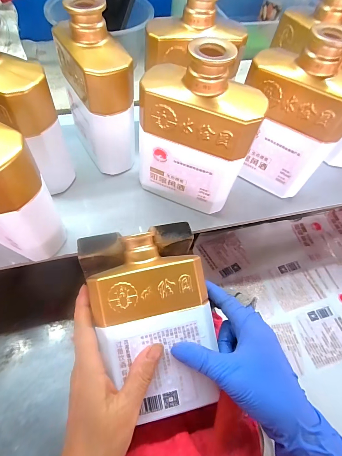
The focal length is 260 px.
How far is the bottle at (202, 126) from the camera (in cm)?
26.6
